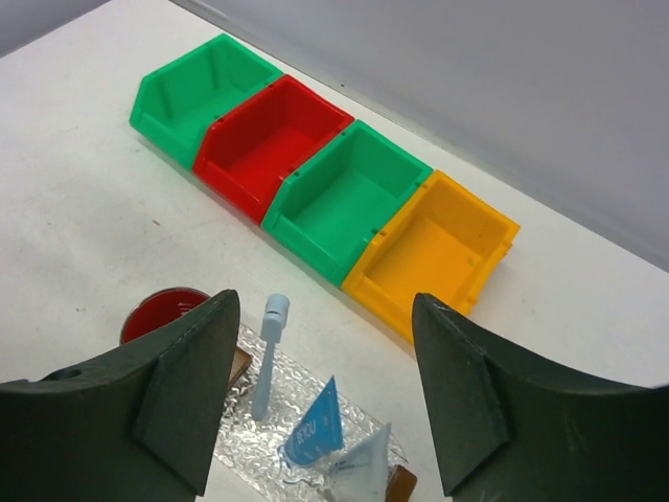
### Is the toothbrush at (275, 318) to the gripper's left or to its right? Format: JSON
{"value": "left"}

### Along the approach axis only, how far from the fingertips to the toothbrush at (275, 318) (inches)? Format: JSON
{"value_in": 2.2}

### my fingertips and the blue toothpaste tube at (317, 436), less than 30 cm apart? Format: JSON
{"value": true}

